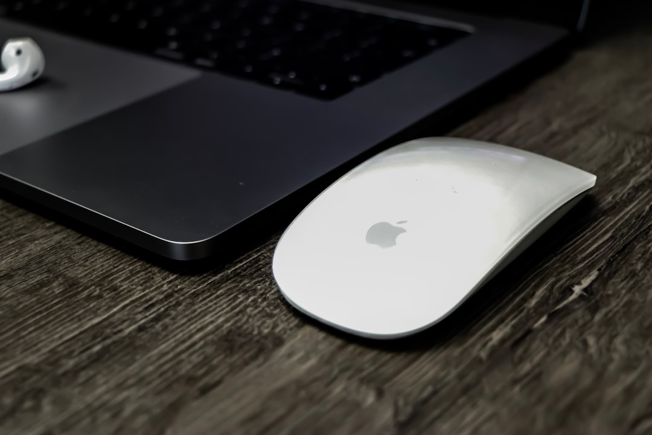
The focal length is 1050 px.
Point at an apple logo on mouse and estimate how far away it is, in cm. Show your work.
Pixel: (384, 233)
Opposite edges: (366, 239), (404, 228)
Size in pixels = sqrt((404 - 366)**2 + (239 - 228)**2) = 40 px
True size ~ 1.1 cm
Distance from the camera = focal length * true size / size in pixels = 1050 * 1.1 / 40 = 28.9 cm
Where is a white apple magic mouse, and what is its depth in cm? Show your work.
Pixel: (418, 231)
Opposite edges: (282, 292), (590, 174)
Size in pixels = sqrt((590 - 282)**2 + (292 - 174)**2) = 330 px
True size ~ 9.3 cm
Distance from the camera = focal length * true size / size in pixels = 1050 * 9.3 / 330 = 29.6 cm
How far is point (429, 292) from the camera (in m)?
0.277
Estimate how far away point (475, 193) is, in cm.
30.4
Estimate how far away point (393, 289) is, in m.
0.278
